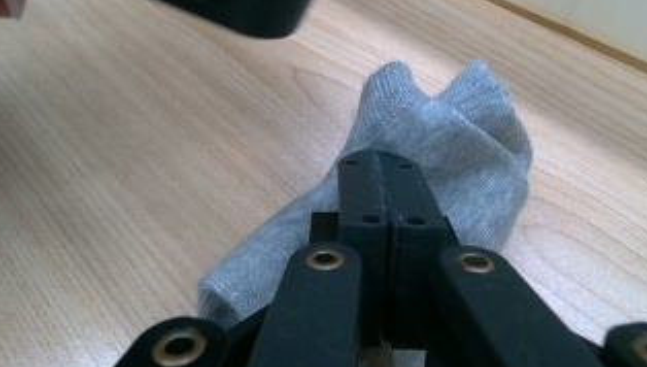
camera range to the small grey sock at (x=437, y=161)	97mm
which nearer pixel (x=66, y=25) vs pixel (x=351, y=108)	pixel (x=351, y=108)
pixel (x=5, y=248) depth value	134mm
